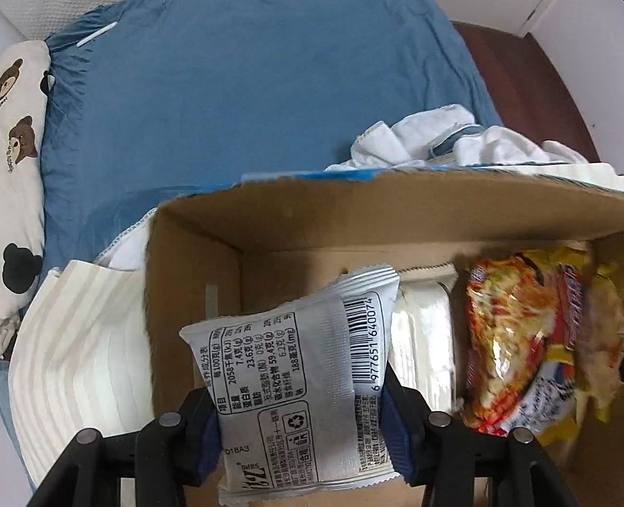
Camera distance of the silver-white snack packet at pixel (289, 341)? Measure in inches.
3.6
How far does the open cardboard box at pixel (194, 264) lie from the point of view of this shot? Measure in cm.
13.1
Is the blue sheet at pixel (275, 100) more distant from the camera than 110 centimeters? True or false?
false
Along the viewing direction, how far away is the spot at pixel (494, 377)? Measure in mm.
147
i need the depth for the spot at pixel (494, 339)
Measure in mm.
151
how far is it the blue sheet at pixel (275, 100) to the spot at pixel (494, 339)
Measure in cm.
57.9
